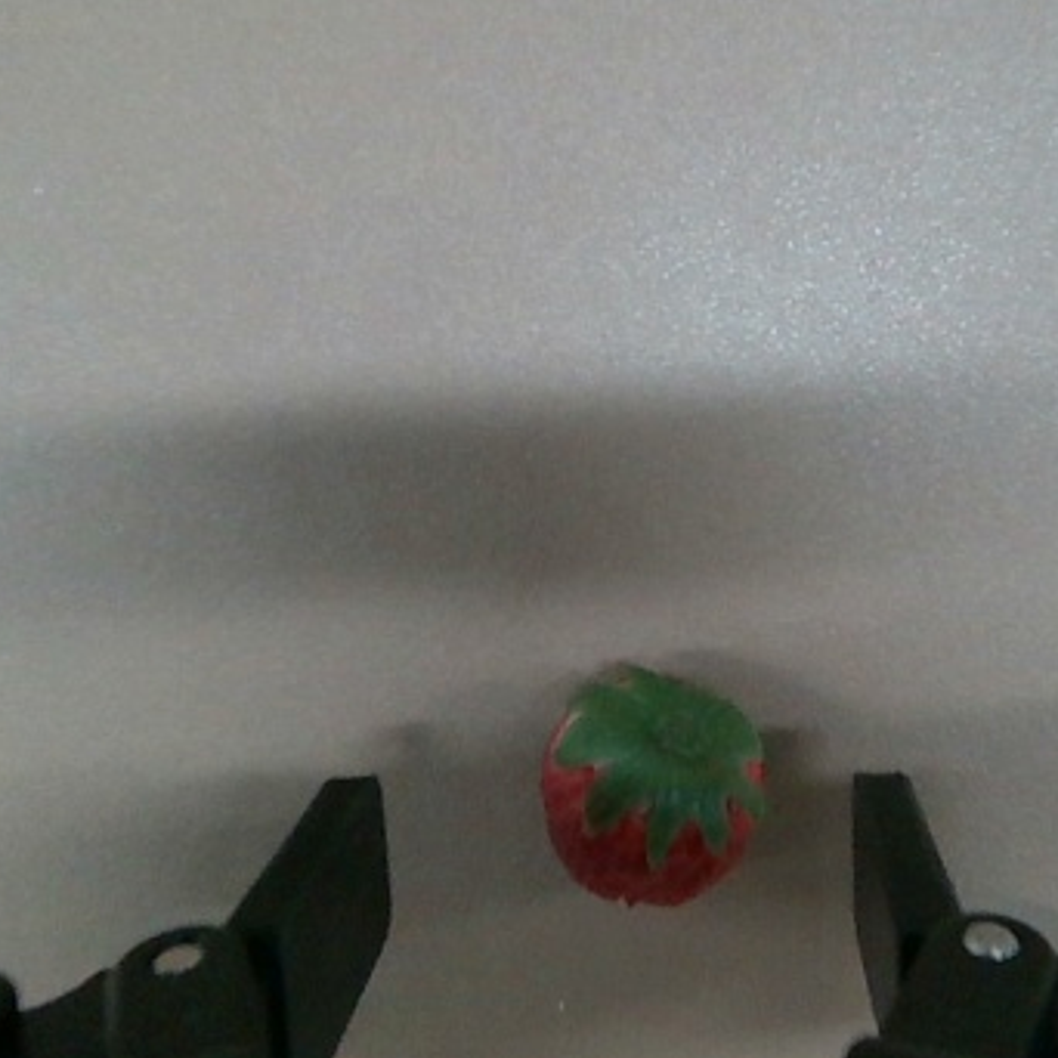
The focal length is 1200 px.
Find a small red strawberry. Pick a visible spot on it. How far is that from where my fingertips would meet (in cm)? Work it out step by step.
Where the fingertips would meet: pixel (622, 852), depth ≈ 16.4 cm
Small red strawberry: pixel (654, 799), depth ≈ 15.4 cm
Ahead = object depth - fingertip depth = 15.4 - 16.4 = -1.0 cm
Right of the fingertips ≈ 0.5 cm
Down from the fingertips ≈ -1.0 cm
Straight-line distance = √(ahead² + right² + down²) = √((-1.0)² + 0.5² + (-1.0)²) = 1.5 cm
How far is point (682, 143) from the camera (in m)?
0.172
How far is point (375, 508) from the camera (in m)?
0.173
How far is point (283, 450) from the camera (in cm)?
17.3
